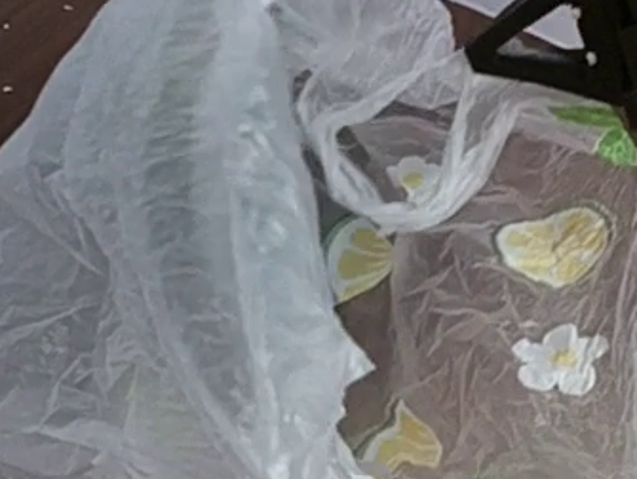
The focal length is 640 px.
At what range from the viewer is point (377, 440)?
30.9 cm

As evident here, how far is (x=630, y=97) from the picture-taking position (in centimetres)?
23.2

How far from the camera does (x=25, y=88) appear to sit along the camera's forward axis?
0.45 metres

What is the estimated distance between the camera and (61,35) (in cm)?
49.5

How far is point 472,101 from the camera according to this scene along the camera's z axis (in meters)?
0.29

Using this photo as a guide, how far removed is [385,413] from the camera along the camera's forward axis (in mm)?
312

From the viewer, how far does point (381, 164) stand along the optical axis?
295 millimetres

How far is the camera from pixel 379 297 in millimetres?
315

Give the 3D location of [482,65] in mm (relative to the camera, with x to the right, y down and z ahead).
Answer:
(77, -80, 284)

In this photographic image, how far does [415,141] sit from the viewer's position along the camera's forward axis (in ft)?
0.96
